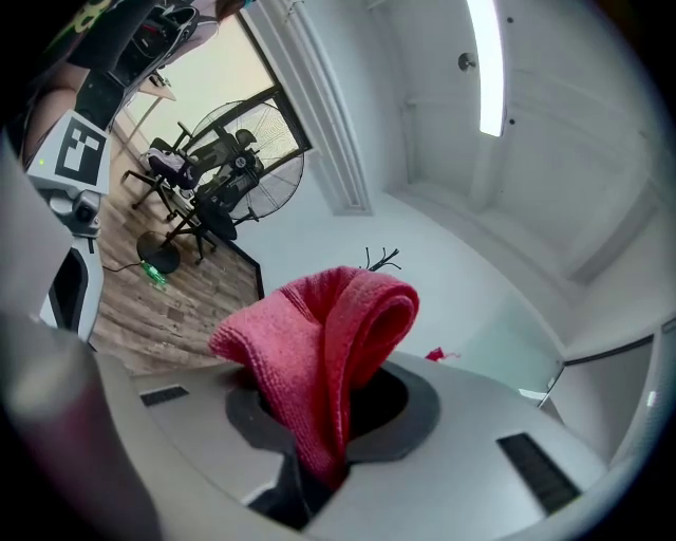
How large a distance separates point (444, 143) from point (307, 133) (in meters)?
1.867

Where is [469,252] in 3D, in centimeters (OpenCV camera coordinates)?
(140.9, -15.8, 143.3)

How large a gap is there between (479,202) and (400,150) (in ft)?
4.584

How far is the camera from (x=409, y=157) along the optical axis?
2207 millimetres

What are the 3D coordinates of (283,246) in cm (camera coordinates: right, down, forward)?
(-91.3, -33.2, 256.0)

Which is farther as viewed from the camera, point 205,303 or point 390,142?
point 390,142

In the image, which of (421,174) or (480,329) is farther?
(421,174)

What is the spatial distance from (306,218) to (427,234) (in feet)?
5.730

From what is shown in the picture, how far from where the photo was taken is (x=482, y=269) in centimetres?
127.9

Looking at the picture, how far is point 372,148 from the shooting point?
194.0 centimetres

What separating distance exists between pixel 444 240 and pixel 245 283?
102.08 inches

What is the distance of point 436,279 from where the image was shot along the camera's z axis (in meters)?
1.409

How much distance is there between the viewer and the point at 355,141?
1448 mm

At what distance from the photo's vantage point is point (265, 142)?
1664 mm

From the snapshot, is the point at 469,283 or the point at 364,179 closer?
the point at 469,283

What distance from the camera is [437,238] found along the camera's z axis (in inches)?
65.42

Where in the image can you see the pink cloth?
[327, 339]

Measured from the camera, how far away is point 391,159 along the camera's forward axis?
215.1 cm
